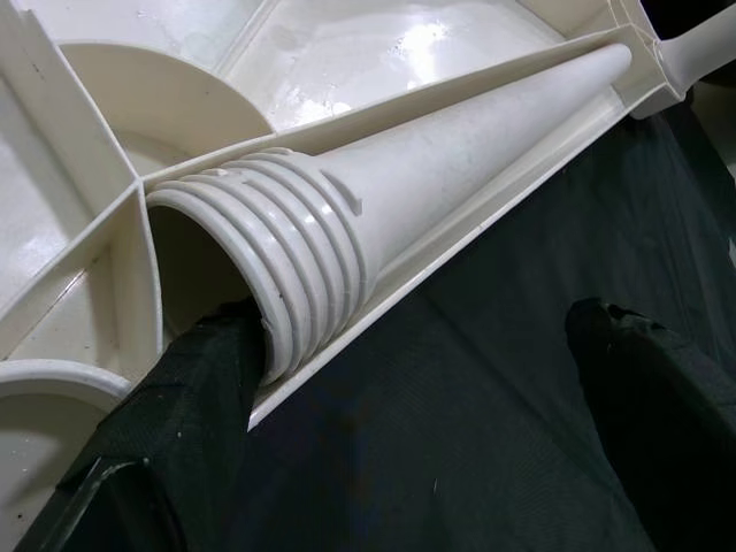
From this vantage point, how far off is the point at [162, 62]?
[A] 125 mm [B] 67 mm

[A]

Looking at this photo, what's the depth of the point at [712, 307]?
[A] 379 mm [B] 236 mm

[A]

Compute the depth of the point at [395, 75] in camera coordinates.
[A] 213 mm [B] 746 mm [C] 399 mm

[A]

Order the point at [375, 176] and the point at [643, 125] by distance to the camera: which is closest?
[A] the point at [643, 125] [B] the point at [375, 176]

[B]

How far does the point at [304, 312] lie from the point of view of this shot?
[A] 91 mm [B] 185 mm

[A]

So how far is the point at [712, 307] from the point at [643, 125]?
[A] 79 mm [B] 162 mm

[B]

